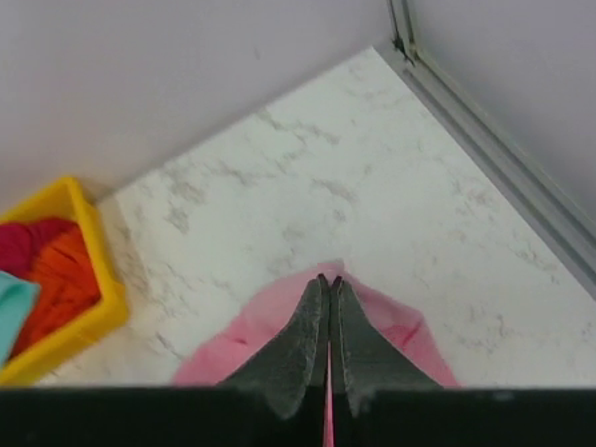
(1) Could you estimate how far the metal frame rail at [551, 220] is from the camera in centimeters? Round it.
Solution: The metal frame rail at [551, 220] has a depth from the camera of 57 centimetres.
(2) Which has the larger depth value, the spot at pixel [11, 310] or the spot at pixel [370, 364]?
Solution: Comparing the spot at pixel [370, 364] and the spot at pixel [11, 310], the more distant object is the spot at pixel [11, 310].
(3) Looking at this photo, what's the depth of the spot at pixel [587, 64] in centimeters? Round it.
Solution: As far as I can tell, the spot at pixel [587, 64] is 44 centimetres from the camera.
(4) what depth is the spot at pixel [227, 238] at
(Unit: centimeters) Round it.
Solution: Looking through the camera, the spot at pixel [227, 238] is about 69 centimetres away.
(5) Checking: how far is the spot at pixel [272, 126] from my camera right now in centimeters? Round it.
Solution: The spot at pixel [272, 126] lies at roughly 77 centimetres from the camera.
(6) Work out how far the spot at pixel [210, 420] is from the camera's viewpoint. (Unit: centimeters) Round it.
Solution: In camera coordinates, the spot at pixel [210, 420] has a depth of 3 centimetres.
